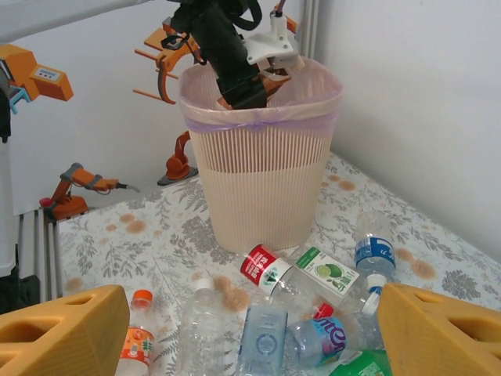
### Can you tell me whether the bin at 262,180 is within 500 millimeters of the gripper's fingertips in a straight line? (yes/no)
yes

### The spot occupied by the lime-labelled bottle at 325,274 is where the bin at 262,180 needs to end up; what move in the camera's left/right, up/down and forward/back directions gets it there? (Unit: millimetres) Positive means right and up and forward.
[104, -153, 31]

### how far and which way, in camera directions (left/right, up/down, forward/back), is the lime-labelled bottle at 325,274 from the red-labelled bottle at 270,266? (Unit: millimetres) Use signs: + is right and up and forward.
[91, -17, 17]

